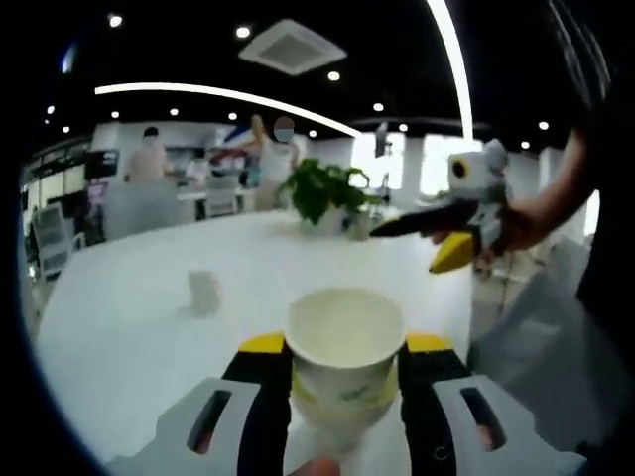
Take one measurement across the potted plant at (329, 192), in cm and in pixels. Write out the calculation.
True span ≈ 29.3 cm
Opposite edges: (301, 162), (351, 216)
Span in the image = √((351 − 301)² + (216 − 162)²) = 74 px
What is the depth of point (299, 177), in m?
0.735
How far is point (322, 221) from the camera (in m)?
0.815
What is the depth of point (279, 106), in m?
3.511
